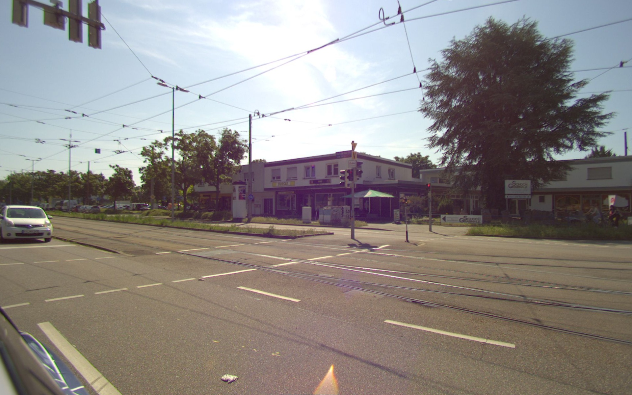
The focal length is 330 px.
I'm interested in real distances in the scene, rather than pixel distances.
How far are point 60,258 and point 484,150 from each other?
33.6m

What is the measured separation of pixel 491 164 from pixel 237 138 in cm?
2762

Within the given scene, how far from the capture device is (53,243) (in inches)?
552

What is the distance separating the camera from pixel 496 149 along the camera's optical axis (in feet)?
98.9

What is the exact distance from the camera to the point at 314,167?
37.1 meters

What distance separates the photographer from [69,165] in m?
44.9

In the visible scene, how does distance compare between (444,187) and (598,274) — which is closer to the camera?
(598,274)

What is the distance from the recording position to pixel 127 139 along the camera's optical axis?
20.4m

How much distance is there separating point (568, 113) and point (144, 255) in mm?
30385

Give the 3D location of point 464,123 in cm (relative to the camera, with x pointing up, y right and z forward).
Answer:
(620, 1347, 2887)

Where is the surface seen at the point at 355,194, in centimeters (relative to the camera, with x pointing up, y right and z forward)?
(18, 423, 3140)

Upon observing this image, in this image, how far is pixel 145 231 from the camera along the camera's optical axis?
811 inches

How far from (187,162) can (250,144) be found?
17182 millimetres

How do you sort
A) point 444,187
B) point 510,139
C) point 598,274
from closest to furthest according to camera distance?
point 598,274, point 510,139, point 444,187

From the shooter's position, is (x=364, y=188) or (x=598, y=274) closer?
(x=598, y=274)

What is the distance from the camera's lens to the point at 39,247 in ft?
41.0

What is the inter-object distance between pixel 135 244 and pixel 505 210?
30.7 meters

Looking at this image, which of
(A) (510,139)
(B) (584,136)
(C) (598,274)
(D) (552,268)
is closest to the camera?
(C) (598,274)

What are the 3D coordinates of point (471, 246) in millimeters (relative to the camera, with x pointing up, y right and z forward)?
(-1924, 6328, 12924)

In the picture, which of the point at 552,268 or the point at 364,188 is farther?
the point at 364,188

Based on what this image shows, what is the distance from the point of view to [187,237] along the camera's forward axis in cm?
1668

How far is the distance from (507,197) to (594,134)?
27.8 feet

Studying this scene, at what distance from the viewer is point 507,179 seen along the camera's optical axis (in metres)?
28.8
